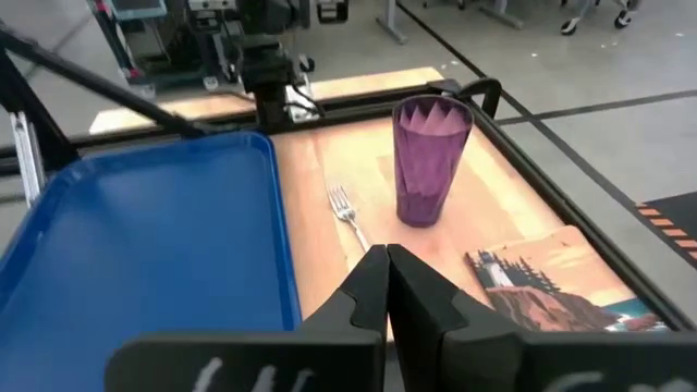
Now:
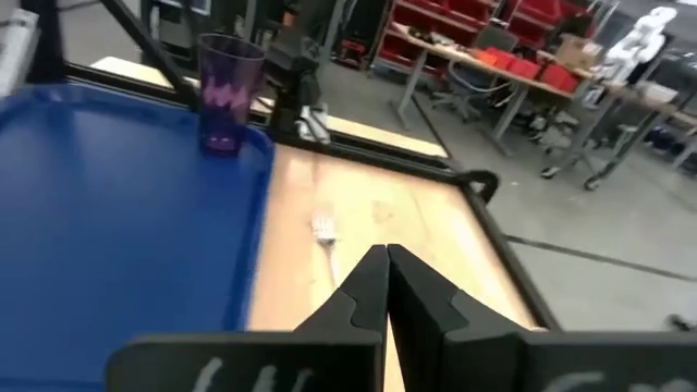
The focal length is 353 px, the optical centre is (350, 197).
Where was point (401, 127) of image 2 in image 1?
[397, 42]
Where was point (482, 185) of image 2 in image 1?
[483, 96]
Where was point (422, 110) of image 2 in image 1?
[412, 14]
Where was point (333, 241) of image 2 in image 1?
[353, 213]
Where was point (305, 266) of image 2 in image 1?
[335, 246]
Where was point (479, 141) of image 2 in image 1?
[484, 22]
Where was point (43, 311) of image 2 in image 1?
hidden
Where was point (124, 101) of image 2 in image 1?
[130, 155]
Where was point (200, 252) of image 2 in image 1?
[244, 268]
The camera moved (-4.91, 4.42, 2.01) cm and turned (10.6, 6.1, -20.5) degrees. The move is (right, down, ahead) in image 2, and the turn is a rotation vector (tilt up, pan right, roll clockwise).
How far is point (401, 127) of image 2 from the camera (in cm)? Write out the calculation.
Match in image 1: (397, 42)
Lens distortion: small
With the camera's turn undone = (397, 42) rotated by (-10.6, -6.1, 20.5) degrees = (395, 133)
Parallax in x = 395 - 401 = -6 px, too small to triangulate
Depth ≈ 315.1 cm
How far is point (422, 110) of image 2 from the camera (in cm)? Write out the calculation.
Match in image 1: (412, 14)
Lens distortion: small
With the camera's turn undone = (412, 14) rotated by (-10.6, -6.1, 20.5) degrees = (415, 115)
Parallax in x = 415 - 422 = -7 px, too small to triangulate
Depth ≈ 373.2 cm
